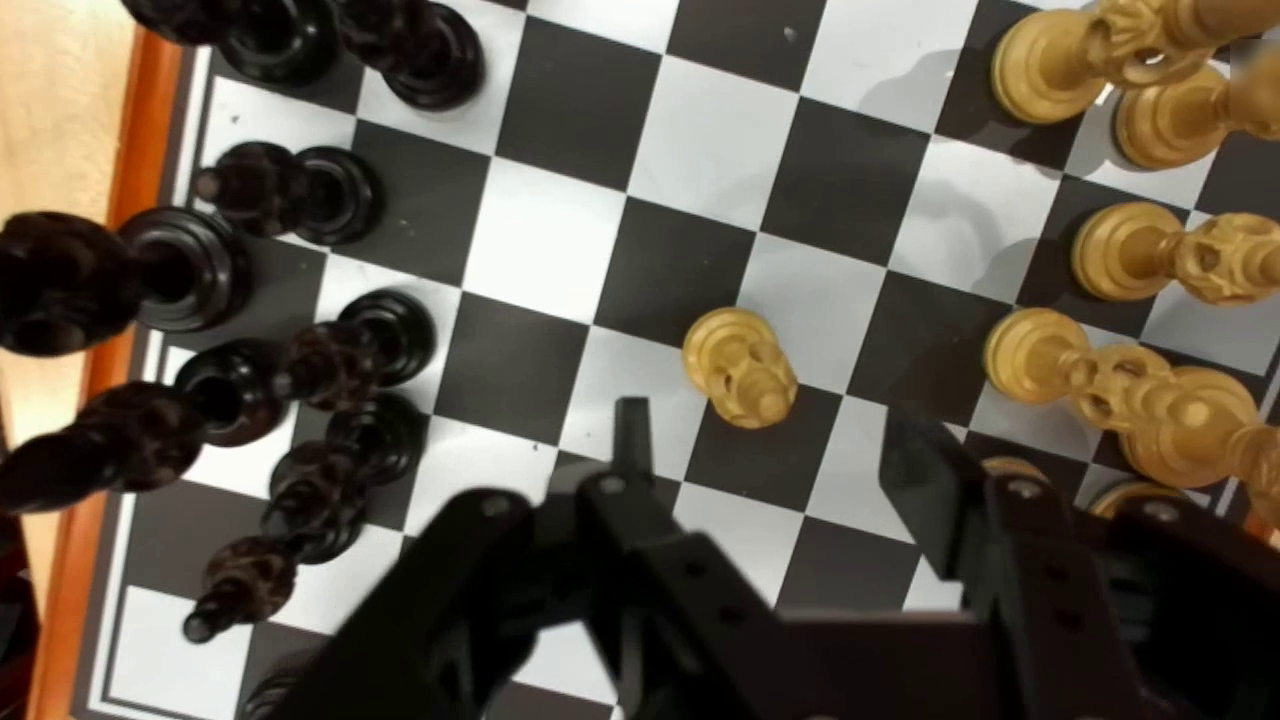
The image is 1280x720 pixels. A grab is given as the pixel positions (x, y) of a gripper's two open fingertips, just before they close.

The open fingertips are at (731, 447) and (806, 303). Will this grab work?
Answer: Yes

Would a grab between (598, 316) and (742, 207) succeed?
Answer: No

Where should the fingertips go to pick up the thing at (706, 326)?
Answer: [[664, 408], [809, 310]]

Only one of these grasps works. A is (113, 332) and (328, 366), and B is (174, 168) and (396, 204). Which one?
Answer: B

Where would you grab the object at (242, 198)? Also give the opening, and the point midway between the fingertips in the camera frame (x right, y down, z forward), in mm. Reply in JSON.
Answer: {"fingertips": [[281, 296], [285, 84]], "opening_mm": 49, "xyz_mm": [-84, -39, 173]}

